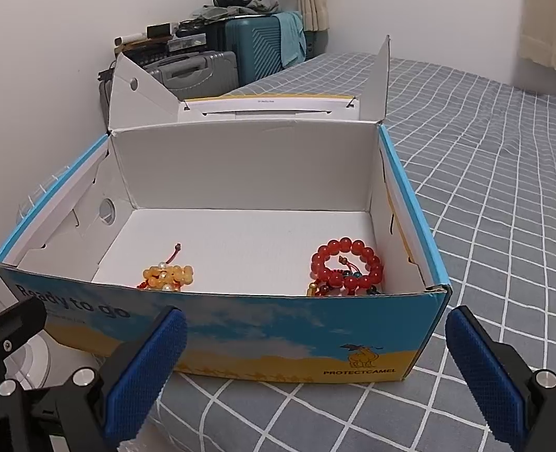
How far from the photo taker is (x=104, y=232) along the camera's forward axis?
1.185 ft

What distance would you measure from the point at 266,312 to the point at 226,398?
11.0 cm

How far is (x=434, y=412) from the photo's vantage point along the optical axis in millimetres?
186

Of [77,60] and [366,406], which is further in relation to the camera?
[77,60]

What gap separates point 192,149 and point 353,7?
4.010 ft

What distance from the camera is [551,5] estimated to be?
578 millimetres

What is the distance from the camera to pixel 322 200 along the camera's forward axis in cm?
39.2

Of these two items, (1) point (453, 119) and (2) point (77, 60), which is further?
(2) point (77, 60)

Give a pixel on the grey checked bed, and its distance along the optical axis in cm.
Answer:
(546, 247), 30.9 cm

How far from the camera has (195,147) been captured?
1.193 ft

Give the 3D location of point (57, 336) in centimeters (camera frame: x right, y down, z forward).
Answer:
(-22.1, 10.7, 24.8)

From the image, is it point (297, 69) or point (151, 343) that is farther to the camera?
point (297, 69)

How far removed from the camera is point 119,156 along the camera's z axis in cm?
38.0

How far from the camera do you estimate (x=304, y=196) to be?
0.390 meters

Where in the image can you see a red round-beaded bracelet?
(346,266)

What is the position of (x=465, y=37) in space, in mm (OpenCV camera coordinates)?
(694, -734, 922)

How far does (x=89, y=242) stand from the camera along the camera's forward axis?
1.083ft

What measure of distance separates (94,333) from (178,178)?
0.226 meters

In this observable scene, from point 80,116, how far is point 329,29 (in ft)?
3.637
